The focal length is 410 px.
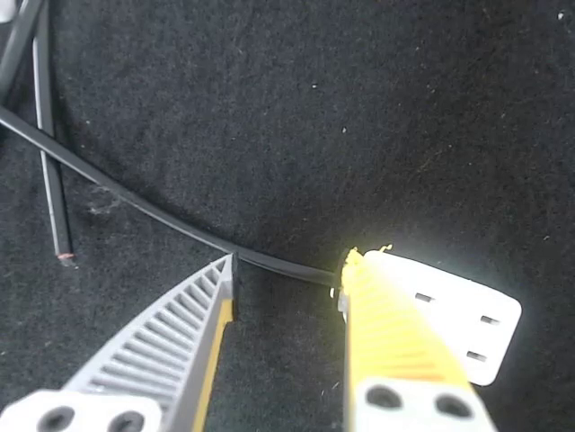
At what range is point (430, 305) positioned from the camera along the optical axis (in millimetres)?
123

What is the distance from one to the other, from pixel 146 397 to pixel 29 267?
0.089 metres

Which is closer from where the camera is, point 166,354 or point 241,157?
point 166,354

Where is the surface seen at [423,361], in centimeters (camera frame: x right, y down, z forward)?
(3.0, 3.1, 8.4)

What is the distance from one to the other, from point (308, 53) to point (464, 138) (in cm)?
6.0

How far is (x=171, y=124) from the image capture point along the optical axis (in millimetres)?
134

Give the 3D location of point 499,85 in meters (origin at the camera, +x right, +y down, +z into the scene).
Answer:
(0.075, -0.043, 0.139)

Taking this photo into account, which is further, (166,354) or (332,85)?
(332,85)

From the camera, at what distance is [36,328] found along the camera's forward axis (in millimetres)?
138

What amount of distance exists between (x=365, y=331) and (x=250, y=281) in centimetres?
5.4

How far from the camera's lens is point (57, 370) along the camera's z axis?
14.0 centimetres

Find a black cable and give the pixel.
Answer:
(153,211)

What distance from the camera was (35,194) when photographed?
0.134 metres

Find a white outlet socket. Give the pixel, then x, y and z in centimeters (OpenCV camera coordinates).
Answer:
[450, 310], at (5.2, 3.0, 12.4)

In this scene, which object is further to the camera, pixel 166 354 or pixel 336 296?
pixel 336 296

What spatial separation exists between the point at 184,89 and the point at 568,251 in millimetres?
145

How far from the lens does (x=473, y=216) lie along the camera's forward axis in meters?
0.143

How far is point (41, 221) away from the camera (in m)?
0.135

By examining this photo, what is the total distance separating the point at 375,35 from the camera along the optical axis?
5.34 inches
